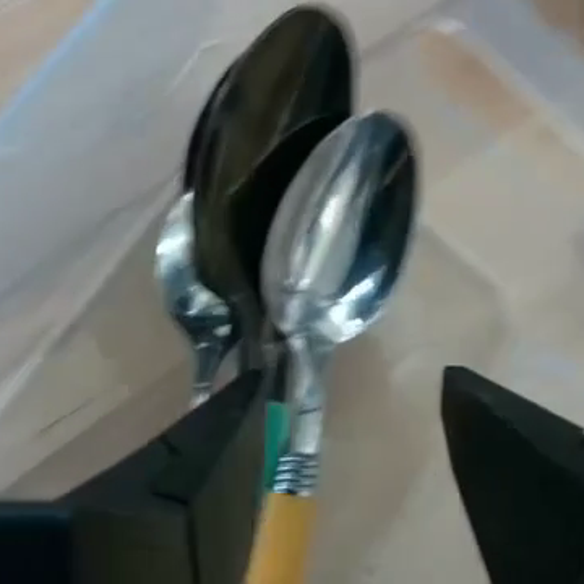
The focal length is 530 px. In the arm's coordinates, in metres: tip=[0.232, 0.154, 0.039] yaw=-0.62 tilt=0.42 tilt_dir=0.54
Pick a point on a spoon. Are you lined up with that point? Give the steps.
Spoon: pixel (344, 218)
Going straight down, the gripper lands at: (309, 364)
Gap right in the image ≈ -0.002 m
Gap up in the image ≈ 0.037 m
Image right, in the arm's axes = (cos(yaw), sin(yaw)) = (cos(-0.62), sin(-0.62)) = (0.814, -0.581)
Image up, in the arm's axes = (-sin(yaw), cos(yaw)) = (0.581, 0.814)
Move = gap right × image right + gap up × image up = -0.002 × (0.814, -0.581) + 0.037 × (0.581, 0.814) = (0.020, 0.031) m
New position = tip + move = (0.232, 0.154) + (0.020, 0.031) = (0.252, 0.185) m
Distance to move = √(0.020² + 0.031²) = 0.037 m
Lined up (within 0.02 m)? 0.037 ≥ 0.02, so no
